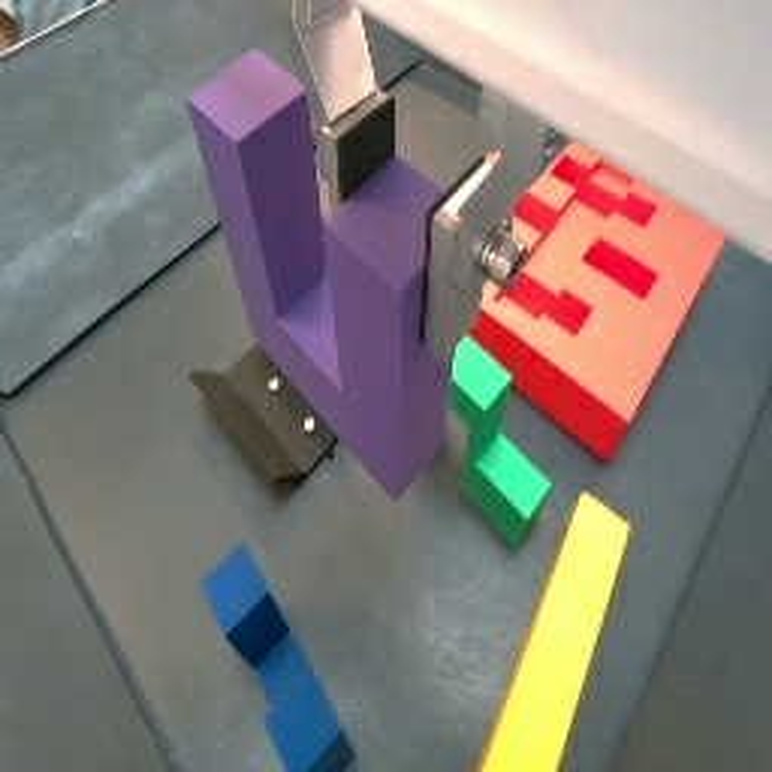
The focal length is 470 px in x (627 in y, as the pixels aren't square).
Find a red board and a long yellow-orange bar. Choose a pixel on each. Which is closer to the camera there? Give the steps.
Red board: pixel (613, 272), depth ≈ 46.7 cm
Long yellow-orange bar: pixel (535, 722), depth ≈ 29.1 cm
Depths: 29.1 < 46.7
Answer: long yellow-orange bar
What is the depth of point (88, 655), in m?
0.34
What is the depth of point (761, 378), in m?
0.44
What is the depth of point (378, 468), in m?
0.19
